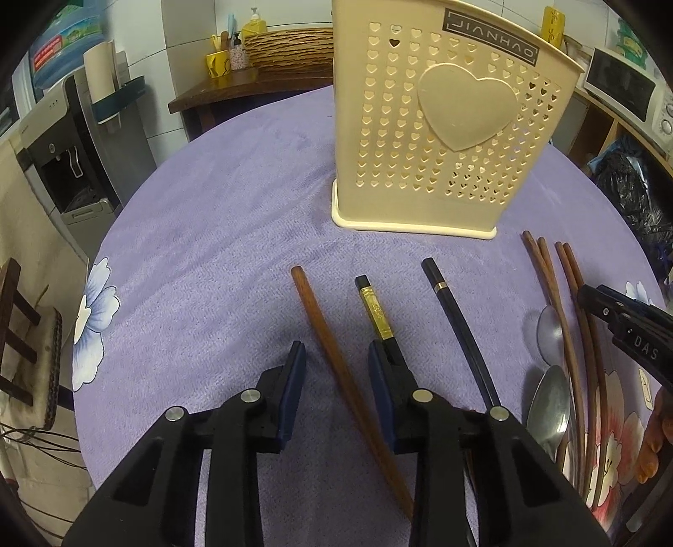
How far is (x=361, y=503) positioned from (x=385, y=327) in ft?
0.30

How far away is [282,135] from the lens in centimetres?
25.4

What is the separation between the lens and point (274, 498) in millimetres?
85

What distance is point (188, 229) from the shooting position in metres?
0.17

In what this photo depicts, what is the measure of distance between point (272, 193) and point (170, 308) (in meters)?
0.12

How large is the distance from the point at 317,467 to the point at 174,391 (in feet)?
0.27

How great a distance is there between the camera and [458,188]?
0.14 m

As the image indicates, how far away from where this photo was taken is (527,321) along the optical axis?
0.450 feet

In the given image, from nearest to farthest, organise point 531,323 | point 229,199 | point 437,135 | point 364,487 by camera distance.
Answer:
1. point 364,487
2. point 437,135
3. point 531,323
4. point 229,199

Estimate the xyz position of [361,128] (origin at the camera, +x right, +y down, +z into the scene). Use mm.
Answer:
(12, -77, 113)

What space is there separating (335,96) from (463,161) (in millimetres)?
79

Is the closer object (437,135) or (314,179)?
(437,135)

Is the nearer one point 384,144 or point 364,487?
point 364,487

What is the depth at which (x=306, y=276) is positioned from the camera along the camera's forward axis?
0.15 m

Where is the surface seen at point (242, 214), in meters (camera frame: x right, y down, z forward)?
(-0.071, -0.051, 0.180)

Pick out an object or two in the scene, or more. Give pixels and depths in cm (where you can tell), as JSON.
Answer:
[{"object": "cream utensil holder", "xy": [441, 126], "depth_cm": 10.6}, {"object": "gold band", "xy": [377, 311]}, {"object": "plain black chopstick", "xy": [456, 324], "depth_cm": 13.4}, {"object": "desk", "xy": [218, 235], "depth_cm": 16.9}, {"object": "brown chopstick", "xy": [337, 362], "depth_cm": 12.3}]

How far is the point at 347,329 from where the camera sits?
134 millimetres

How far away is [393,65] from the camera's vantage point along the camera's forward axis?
0.268 ft
